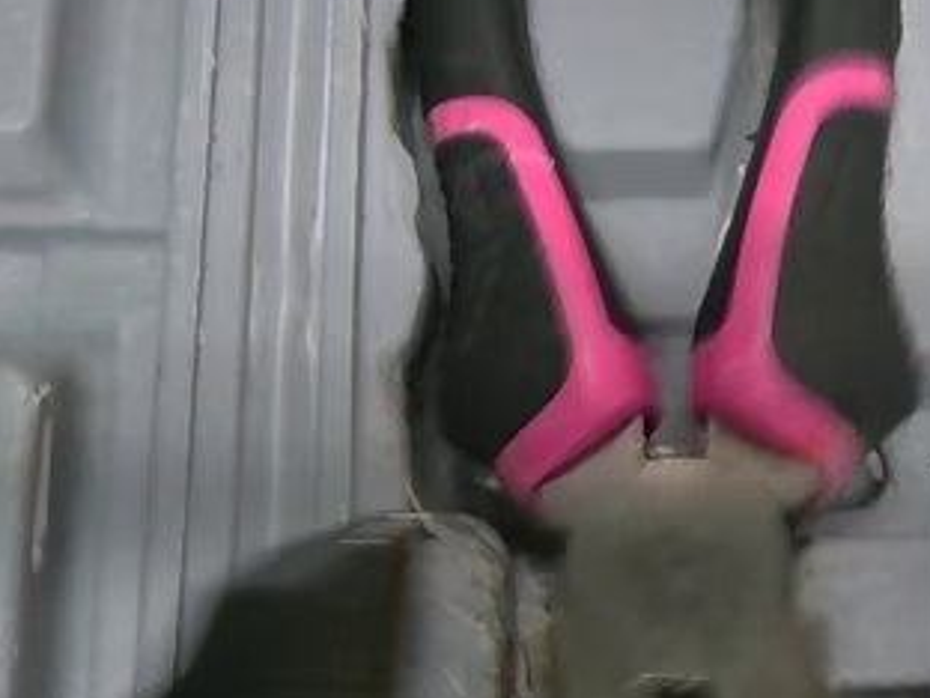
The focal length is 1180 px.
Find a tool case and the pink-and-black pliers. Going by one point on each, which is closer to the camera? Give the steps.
Tool case: pixel (49, 219), depth ≈ 12.9 cm
Pink-and-black pliers: pixel (690, 681), depth ≈ 10.2 cm
Compare the depths: 10.2 < 12.9
Answer: pink-and-black pliers
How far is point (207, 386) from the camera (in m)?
0.12
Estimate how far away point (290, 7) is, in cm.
13.3
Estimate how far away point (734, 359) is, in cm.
11.7
